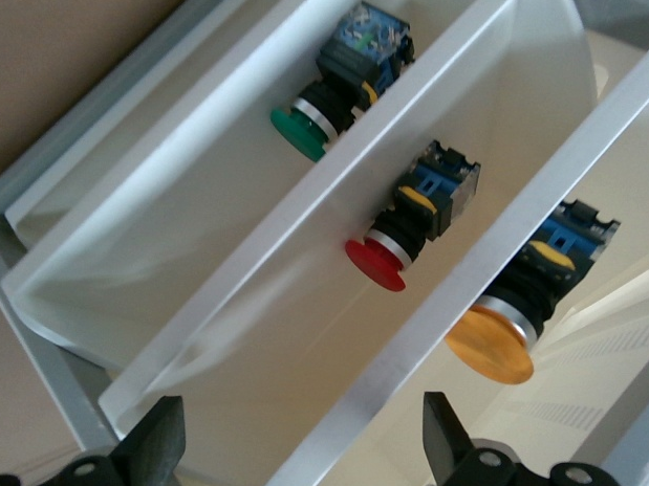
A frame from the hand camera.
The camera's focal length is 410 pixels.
How far off is the spot at pixel (309, 61) from whoever took this picture in centimetres? -> I'd say 20.1 cm.
Find the depth of the red button at (375, 264). Answer in centimetres. -> 19.6 cm, roughly.
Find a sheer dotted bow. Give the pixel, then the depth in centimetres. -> I can't answer that: there isn't a sheer dotted bow in the photo.
